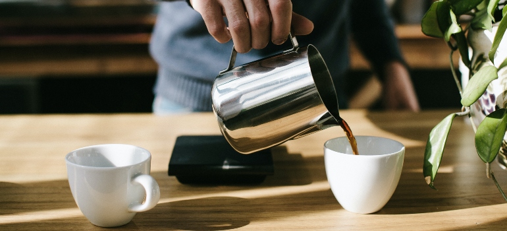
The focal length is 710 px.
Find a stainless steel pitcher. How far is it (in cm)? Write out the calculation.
Location: (274, 98)
Opposite edges: (216, 115), (331, 82)
Span in pixels = √((331 - 216)² + (115 - 82)²) = 120 px
Physical span ≈ 12.8 cm
Depth = focal length · physical span / span in pixels = 710 · 12.8 / 120 = 75.7 cm
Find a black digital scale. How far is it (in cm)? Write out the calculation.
Location: (216, 162)
Opposite edges: (170, 156), (273, 168)
Span in pixels = √((273 - 170)² + (168 - 156)²) = 104 px
Physical span ≈ 12.3 cm
Depth = focal length · physical span / span in pixels = 710 · 12.3 / 104 = 84.0 cm
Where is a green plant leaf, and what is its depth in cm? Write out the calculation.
Location: (436, 148)
Opposite edges: (426, 183), (447, 115)
Span in pixels = √((447 - 426)² + (183 - 115)²) = 71 px
Physical span ≈ 7.5 cm
Depth = focal length · physical span / span in pixels = 710 · 7.5 / 71 = 75.0 cm
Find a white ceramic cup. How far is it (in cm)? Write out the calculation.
Location: (112, 183)
Opposite edges: (66, 165), (158, 199)
Span in pixels = √((158 - 66)² + (199 - 165)²) = 98 px
Physical span ≈ 9.9 cm
Depth = focal length · physical span / span in pixels = 710 · 9.9 / 98 = 71.7 cm
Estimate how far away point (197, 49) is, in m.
1.21
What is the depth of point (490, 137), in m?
0.72
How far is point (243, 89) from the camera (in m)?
0.76
